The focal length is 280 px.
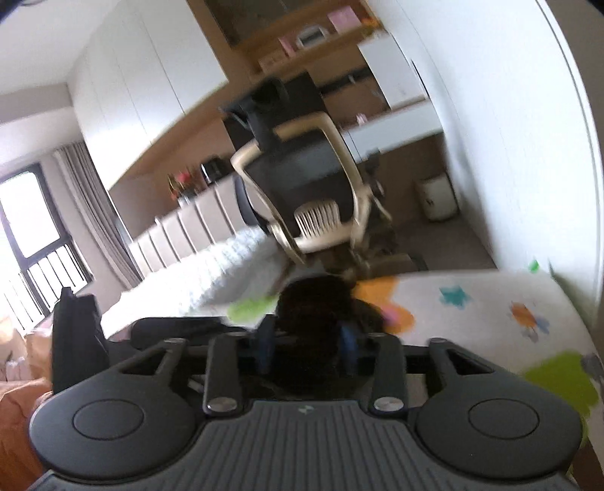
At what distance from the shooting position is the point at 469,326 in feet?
0.913

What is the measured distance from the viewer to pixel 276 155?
103.4 cm

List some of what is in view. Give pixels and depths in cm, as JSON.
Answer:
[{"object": "white cover", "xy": [483, 314], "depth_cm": 28.8}, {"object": "small white bin", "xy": [438, 196], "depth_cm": 164.5}, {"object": "beige office chair", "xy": [313, 189], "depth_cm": 112.8}]

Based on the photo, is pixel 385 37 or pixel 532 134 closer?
pixel 532 134

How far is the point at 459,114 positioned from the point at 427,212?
96.8 centimetres

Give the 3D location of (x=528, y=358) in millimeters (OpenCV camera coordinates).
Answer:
(233, 107, 209)

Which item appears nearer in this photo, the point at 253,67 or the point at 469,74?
the point at 469,74

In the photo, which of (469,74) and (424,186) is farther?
(424,186)

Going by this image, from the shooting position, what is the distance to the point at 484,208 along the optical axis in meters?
0.990

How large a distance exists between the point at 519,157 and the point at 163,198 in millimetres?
2554

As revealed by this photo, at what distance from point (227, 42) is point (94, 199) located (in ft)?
6.830

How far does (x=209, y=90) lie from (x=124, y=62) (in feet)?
2.987

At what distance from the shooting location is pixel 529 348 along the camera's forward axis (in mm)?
220

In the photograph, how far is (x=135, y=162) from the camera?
1.781 m

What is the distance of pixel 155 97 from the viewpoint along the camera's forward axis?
1.472 metres

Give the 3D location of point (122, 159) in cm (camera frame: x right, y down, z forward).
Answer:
(-141.9, -75.1, 174.8)

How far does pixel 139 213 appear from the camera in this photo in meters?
2.142

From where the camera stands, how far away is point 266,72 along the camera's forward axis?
1.594 metres
